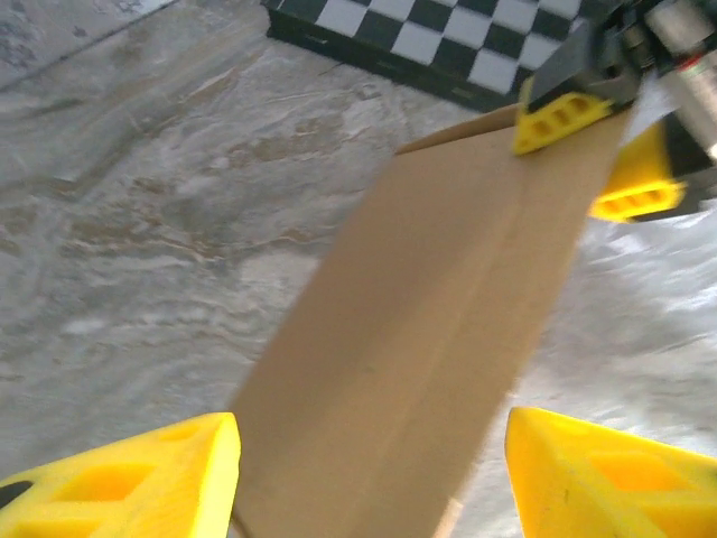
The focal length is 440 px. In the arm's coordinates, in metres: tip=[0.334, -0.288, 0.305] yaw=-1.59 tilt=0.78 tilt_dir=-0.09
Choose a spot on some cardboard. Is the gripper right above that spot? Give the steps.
Cardboard: pixel (372, 397)
Spot straight below the gripper: (352, 427)
Gap right in the image ≈ 0.010 m
Gap up in the image ≈ 0.013 m
Image right, in the arm's axes = (cos(yaw), sin(yaw)) = (cos(-1.59), sin(-1.59)) = (-0.019, -1.000)
Image up, in the arm's axes = (-sin(yaw), cos(yaw)) = (1.000, -0.019)
Move = gap right · image right + gap up · image up = 0.010 · (-0.019, -1.000) + 0.013 · (1.000, -0.019) = (0.013, -0.010) m
New position = tip + move = (0.334, -0.288) + (0.013, -0.010) = (0.347, -0.298) m
Length of the move = √(0.013² + (-0.010)²) = 0.016 m
Lined up (within 0.02 m)? 0.016 < 0.02, so yes
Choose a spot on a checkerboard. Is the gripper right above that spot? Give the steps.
Checkerboard: pixel (486, 44)
Spot straight below the gripper: (352, 427)
Gap right in the image ≈ 0.133 m
Gap up in the image ≈ 0.356 m
Image right, in the arm's axes = (cos(yaw), sin(yaw)) = (cos(-1.59), sin(-1.59)) = (-0.019, -1.000)
Image up, in the arm's axes = (-sin(yaw), cos(yaw)) = (1.000, -0.019)
Move = gap right · image right + gap up · image up = 0.133 · (-0.019, -1.000) + 0.356 · (1.000, -0.019) = (0.353, -0.140) m
New position = tip + move = (0.334, -0.288) + (0.353, -0.140) = (0.687, -0.428) m
Length of the move = √(0.353² + (-0.140)²) = 0.380 m
Lined up (within 0.02 m)? 0.380 ≥ 0.02, so no
